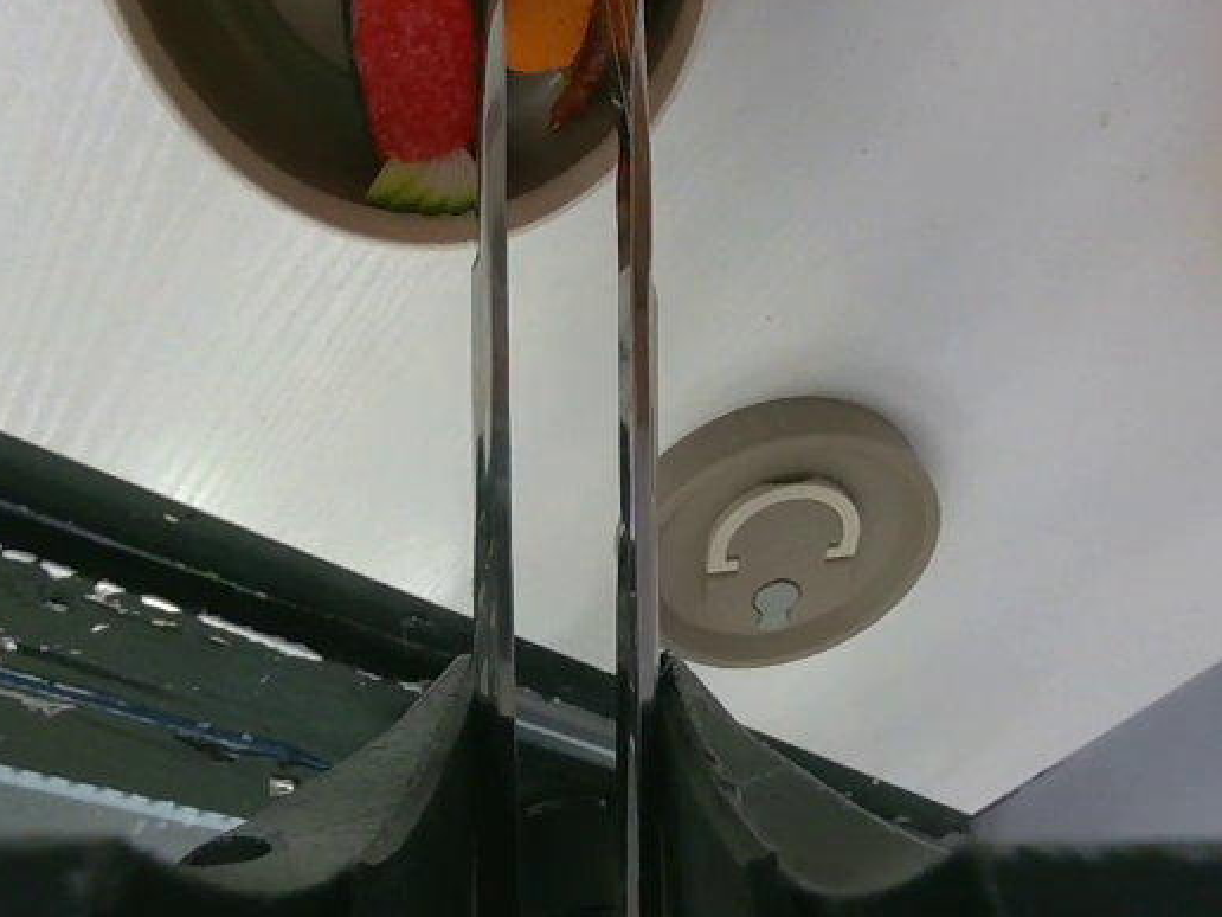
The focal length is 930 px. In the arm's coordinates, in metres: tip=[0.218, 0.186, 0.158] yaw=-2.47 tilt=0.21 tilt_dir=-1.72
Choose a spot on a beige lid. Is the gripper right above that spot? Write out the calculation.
Beige lid: pixel (799, 501)
Going straight down, the gripper lands at: (487, 265)
Gap right in the image ≈ 0.099 m
Gap up in the image ≈ -0.085 m
Image right, in the arm's axes = (cos(yaw), sin(yaw)) = (cos(-2.47), sin(-2.47)) = (-0.783, -0.622)
Image up, in the arm's axes = (-sin(yaw), cos(yaw)) = (0.622, -0.783)
Move = gap right · image right + gap up · image up = 0.099 · (-0.783, -0.622) + (-0.085) · (0.622, -0.783) = (-0.130, 0.005) m
Target = tip + move = (0.218, 0.186) + (-0.130, 0.005) = (0.088, 0.191) m
Distance to move = √((-0.130)² + 0.005²) = 0.130 m
Lined up (within 0.02 m)? 0.130 ≥ 0.02, so no
